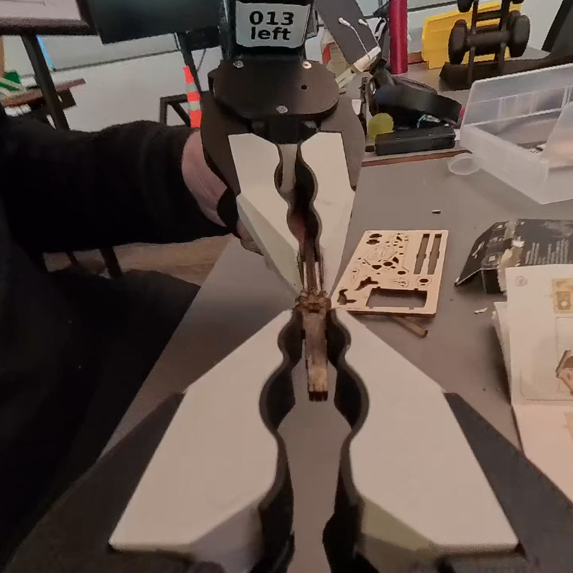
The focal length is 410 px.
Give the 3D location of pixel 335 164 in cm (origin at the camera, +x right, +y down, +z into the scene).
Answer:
(2.8, -6.3, 23.5)

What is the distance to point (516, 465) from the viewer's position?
0.228 feet

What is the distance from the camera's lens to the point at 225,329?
1.187ft

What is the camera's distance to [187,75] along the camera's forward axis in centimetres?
365.3

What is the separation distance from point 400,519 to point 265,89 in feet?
0.806

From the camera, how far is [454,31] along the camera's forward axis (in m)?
1.084

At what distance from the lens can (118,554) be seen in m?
0.058

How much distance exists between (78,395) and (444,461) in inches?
11.50

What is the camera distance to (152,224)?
1.224 ft

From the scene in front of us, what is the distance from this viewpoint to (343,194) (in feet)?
0.733

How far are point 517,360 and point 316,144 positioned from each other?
0.571ft

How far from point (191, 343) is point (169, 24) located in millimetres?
3907

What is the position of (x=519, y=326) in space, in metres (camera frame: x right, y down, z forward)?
(0.145, 0.026, 0.243)

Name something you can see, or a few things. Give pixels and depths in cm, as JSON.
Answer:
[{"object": "punched wooden sheet", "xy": [393, 273], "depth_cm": 38.4}, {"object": "loose stick", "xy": [412, 328], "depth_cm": 31.3}]

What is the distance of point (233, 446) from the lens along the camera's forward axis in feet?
0.253
